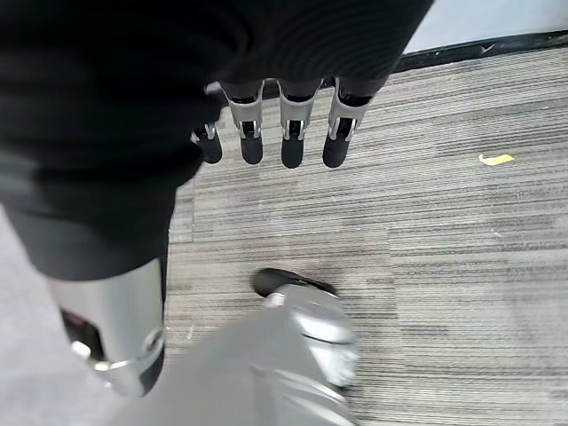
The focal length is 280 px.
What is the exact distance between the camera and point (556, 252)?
52.5cm

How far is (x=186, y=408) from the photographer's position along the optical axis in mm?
194

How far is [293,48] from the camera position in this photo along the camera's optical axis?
0.246 ft

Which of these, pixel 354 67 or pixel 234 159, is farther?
pixel 234 159

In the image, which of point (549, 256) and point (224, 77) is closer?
point (224, 77)

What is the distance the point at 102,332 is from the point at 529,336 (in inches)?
27.52

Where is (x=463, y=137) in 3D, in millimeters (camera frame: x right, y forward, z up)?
(419, 613, 191)

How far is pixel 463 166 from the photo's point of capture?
600 mm

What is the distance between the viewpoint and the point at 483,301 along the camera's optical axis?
0.539m

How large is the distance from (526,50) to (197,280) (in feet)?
2.981

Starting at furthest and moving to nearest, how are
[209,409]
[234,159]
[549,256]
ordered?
1. [234,159]
2. [549,256]
3. [209,409]

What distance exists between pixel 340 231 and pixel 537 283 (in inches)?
14.56

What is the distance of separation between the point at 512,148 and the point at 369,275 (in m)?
0.394

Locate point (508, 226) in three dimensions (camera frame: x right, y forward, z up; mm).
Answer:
(468, 555, -3)

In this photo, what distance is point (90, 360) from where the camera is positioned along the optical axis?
70mm

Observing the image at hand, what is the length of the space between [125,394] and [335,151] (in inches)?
6.30

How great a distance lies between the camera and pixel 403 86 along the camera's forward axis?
2.206 ft

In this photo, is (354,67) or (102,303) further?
(354,67)

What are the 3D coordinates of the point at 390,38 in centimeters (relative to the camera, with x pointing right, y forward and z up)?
(3.3, 7.8, 5.1)

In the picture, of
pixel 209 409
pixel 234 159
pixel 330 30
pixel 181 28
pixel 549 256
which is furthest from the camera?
pixel 234 159

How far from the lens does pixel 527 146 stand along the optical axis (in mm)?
577

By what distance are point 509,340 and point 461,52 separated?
599 millimetres

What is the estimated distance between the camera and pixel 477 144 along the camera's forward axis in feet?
1.977
